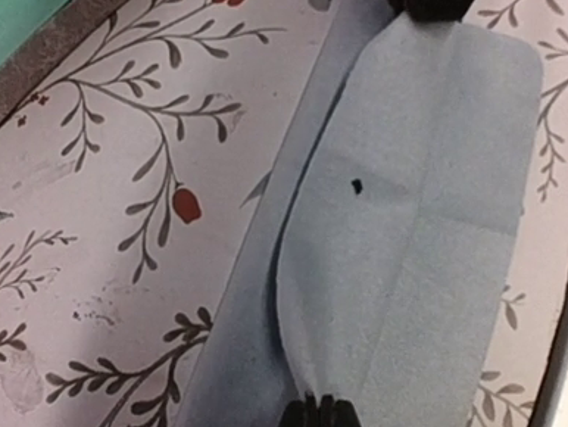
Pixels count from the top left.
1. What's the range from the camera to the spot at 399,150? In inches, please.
4.9 inches
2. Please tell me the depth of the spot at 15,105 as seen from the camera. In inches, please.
6.1 inches
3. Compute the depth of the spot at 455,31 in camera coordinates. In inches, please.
5.3 inches
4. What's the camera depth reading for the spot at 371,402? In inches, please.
4.3 inches
